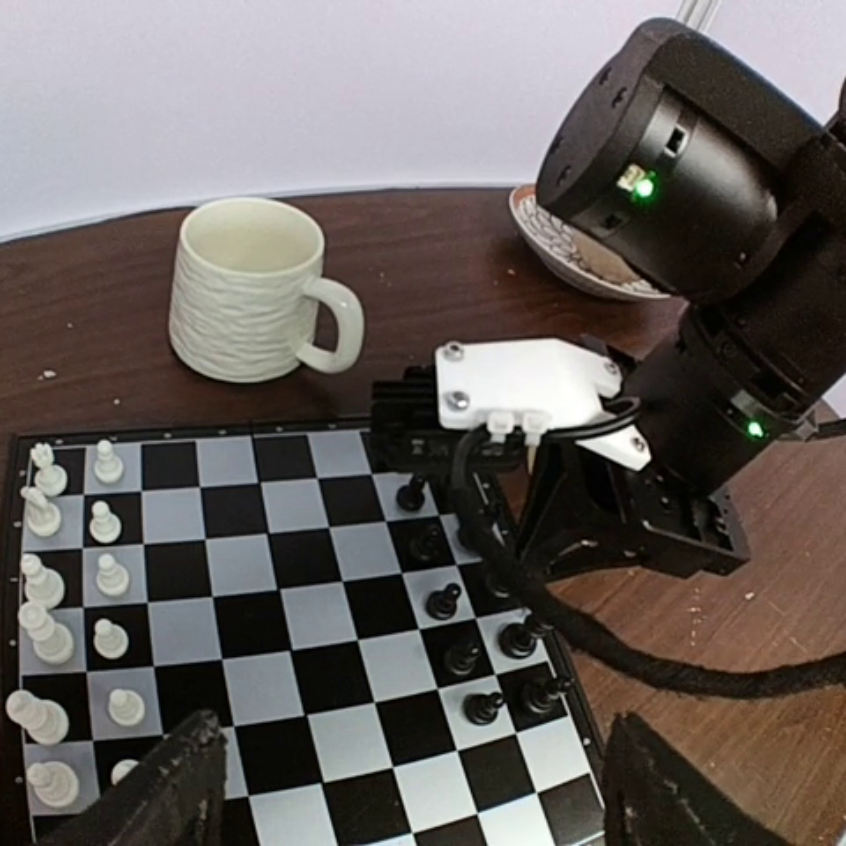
Q: Tell the distance of the fingers tips to the board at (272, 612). [cm] Roughly is fine.
A: 19 centimetres.
Q: In the wrist camera, up or down from the end effector centerline, how far is the ribbed cream mug, in cm? Roughly is fine.
A: 3 centimetres up.
Q: Say whether the arm needs to shift left or right to align with the ribbed cream mug.
A: Left.
Q: Along the line the hand is pointing, how far ahead of the fingertips does the ribbed cream mug lie, in cm? Roughly is fine.
A: 26 centimetres.
